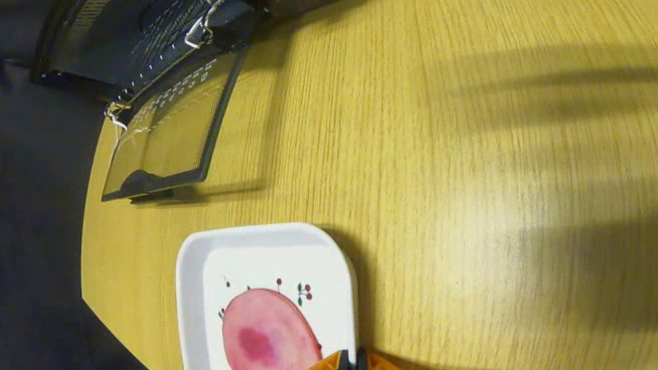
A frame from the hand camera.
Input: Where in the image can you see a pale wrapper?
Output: This photo doesn't show any pale wrapper.
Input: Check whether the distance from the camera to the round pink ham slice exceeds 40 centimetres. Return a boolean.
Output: false
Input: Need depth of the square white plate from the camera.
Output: 19.9 centimetres
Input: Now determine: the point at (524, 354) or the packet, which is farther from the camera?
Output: I don't see a packet.
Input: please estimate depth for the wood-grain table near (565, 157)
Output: 10.1 centimetres
